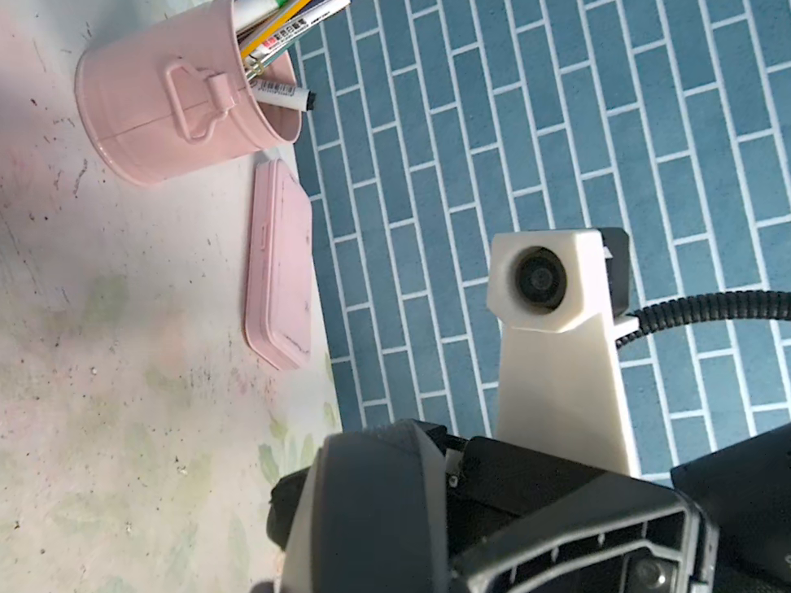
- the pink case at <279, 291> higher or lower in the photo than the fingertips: higher
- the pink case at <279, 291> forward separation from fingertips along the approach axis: 0.380 metres
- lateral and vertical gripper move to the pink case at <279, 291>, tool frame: left 0.071 metres, down 0.151 metres
